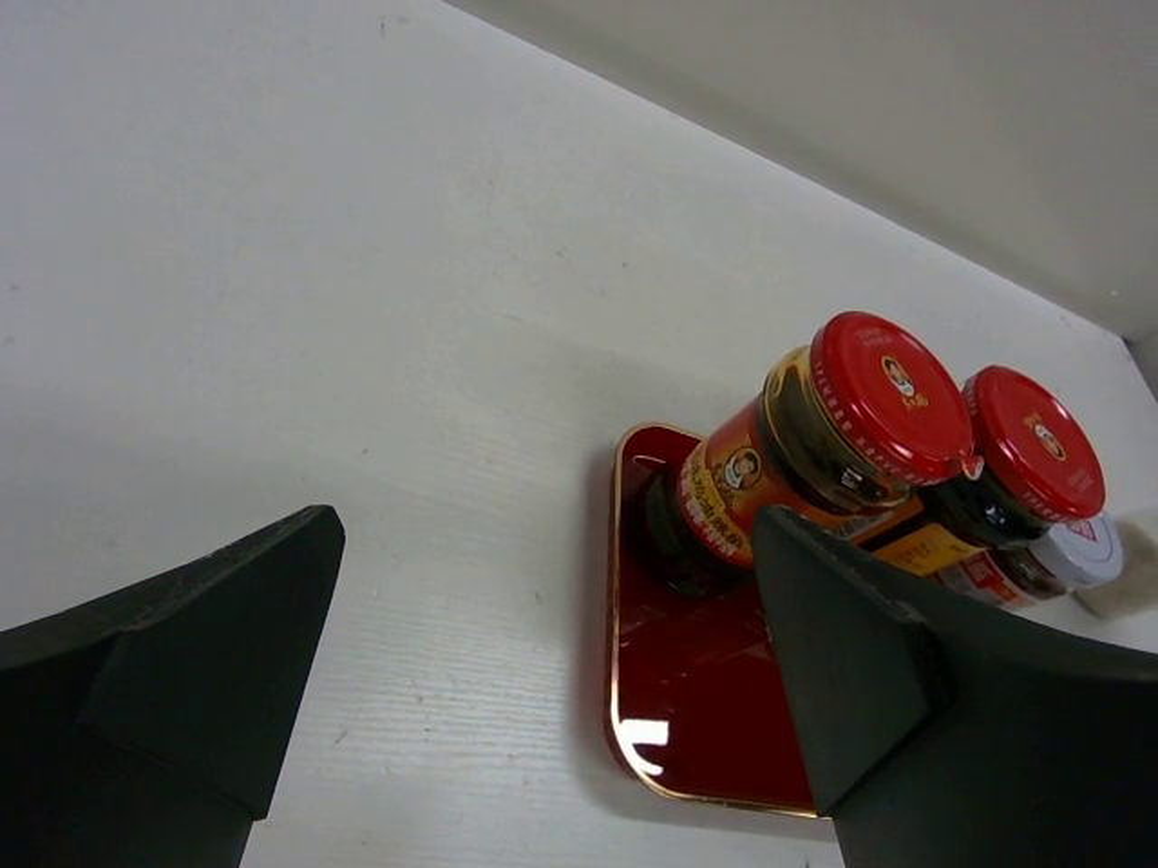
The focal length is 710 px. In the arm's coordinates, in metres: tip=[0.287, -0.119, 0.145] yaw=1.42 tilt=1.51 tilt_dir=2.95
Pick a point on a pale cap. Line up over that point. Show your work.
Pale cap: pixel (1086, 552)
Spot straight below the gripper: (379, 689)
Offset right in the picture ≈ 0.279 m
Offset up in the picture ≈ 0.067 m
Picture right, in the arm's axes = (cos(yaw), sin(yaw)) = (cos(1.42), sin(1.42)) = (0.150, 0.989)
Picture up, in the arm's axes = (-sin(yaw), cos(yaw)) = (-0.989, 0.150)
Move = offset right · picture right + offset up · picture up = 0.279 · (0.150, 0.989) + 0.067 · (-0.989, 0.150) = (-0.024, 0.286) m
New position = tip + move = (0.287, -0.119) + (-0.024, 0.286) = (0.263, 0.167) m
Length of the move = √((-0.024)² + 0.286²) = 0.287 m
Lined up before the move (within 0.02 m)? 0.287 ≥ 0.02, so no
